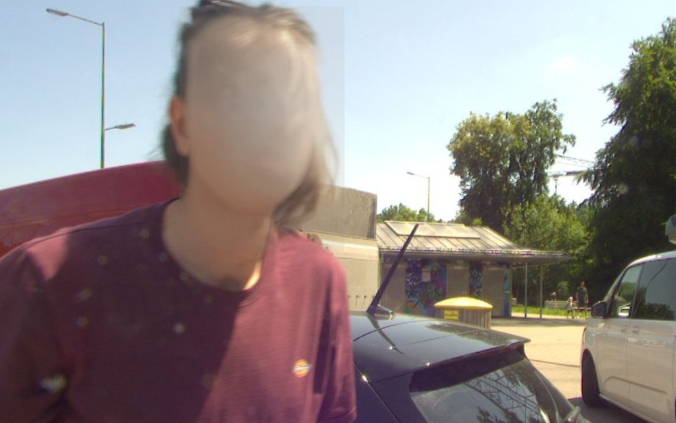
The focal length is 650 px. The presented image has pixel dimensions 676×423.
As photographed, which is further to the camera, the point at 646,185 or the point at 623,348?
the point at 646,185

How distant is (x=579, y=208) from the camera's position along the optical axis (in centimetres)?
5494

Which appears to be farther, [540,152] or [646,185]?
[540,152]

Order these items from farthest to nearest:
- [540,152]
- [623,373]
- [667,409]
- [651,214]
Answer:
[540,152] → [651,214] → [623,373] → [667,409]

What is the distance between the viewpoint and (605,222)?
50037mm

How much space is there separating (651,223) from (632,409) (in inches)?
1819

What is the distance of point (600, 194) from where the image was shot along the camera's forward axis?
178ft

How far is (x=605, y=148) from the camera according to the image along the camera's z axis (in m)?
55.3

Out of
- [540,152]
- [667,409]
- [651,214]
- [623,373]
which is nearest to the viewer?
[667,409]

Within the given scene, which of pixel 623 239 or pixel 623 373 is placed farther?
pixel 623 239

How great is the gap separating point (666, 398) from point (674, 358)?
47 centimetres

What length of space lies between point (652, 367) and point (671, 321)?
0.51 m

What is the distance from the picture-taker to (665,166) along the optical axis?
167ft

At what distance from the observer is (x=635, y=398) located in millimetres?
6463

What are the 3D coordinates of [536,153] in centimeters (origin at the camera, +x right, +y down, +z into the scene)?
(1906, -532, 6199)

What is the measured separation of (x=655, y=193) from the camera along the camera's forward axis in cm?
4890

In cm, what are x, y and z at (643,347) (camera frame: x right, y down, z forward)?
(309, 131, 626)

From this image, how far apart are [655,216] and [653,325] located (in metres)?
46.1

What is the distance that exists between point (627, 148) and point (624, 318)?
45.8 meters

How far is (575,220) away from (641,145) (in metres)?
15.3

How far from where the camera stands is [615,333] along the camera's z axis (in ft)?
23.5

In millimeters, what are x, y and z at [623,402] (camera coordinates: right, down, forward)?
(3186, 2034, 6872)

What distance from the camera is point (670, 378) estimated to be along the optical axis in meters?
5.61
